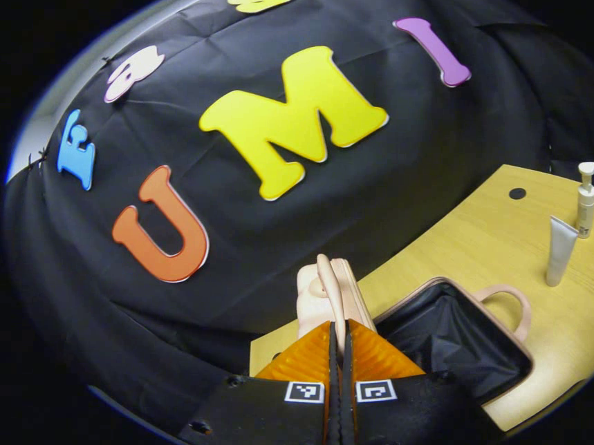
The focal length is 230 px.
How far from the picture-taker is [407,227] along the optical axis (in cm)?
52.7

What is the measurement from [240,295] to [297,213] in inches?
12.19

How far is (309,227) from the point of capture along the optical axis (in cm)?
51.7

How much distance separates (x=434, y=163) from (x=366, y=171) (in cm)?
19.2

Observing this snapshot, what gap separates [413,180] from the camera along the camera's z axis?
47.6 centimetres

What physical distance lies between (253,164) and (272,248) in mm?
227

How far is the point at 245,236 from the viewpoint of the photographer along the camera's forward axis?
524mm

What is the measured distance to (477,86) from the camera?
0.362 m

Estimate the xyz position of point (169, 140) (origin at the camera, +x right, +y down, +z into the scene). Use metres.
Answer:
(-0.316, -0.218, 0.435)

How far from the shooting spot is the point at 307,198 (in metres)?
0.490

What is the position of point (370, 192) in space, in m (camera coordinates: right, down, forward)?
(0.168, -0.080, 0.485)

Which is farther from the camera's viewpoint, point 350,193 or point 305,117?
point 350,193

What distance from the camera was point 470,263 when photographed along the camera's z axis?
0.365 m

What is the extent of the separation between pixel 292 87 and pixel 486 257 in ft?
1.958

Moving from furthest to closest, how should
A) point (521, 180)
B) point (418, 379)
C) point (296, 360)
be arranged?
point (521, 180) > point (296, 360) > point (418, 379)

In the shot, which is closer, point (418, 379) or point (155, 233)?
point (418, 379)

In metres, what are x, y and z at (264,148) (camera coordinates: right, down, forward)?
(-0.074, -0.176, 0.446)

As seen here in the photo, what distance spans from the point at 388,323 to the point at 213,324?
54.3 cm

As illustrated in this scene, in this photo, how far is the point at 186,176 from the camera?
46.9 centimetres

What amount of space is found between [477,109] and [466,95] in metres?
0.062

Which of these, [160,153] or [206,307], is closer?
[160,153]

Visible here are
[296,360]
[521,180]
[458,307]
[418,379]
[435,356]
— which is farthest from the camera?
[521,180]

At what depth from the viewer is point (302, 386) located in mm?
59
